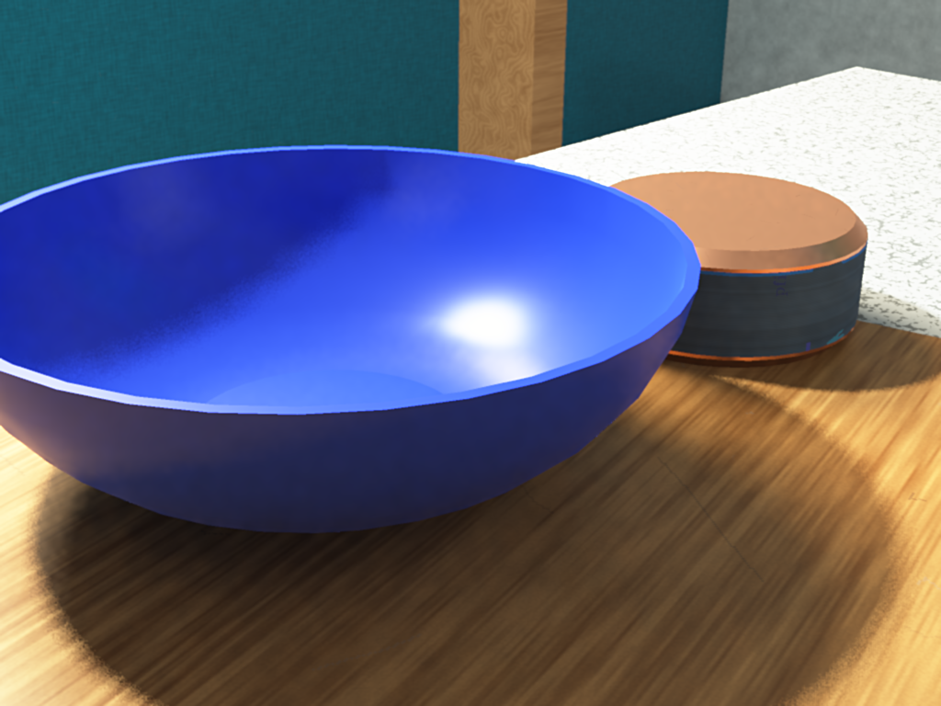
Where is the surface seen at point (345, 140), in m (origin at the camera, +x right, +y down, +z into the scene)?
(-0.308, -0.523, 3.329)

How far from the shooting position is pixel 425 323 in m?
0.382

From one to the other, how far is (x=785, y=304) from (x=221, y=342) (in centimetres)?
15.6

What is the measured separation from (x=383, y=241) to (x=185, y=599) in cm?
14.9

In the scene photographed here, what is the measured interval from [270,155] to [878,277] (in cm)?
20.6

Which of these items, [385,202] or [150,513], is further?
[385,202]

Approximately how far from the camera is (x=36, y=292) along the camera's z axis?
0.344 metres

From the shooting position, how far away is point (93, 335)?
352 millimetres

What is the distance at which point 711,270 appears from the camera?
1.208 feet

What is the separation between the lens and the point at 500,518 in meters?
0.307

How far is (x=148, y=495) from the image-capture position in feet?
0.860

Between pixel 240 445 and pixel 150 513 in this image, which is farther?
pixel 150 513

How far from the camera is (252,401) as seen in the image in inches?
13.81

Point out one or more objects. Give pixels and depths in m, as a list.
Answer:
- can [761, 265]: 0.367 m

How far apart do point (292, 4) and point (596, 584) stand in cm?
297.1

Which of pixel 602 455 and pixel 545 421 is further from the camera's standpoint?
pixel 602 455

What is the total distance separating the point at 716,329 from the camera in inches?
14.75

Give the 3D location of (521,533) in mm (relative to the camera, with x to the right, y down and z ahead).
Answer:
(11, 40, 301)
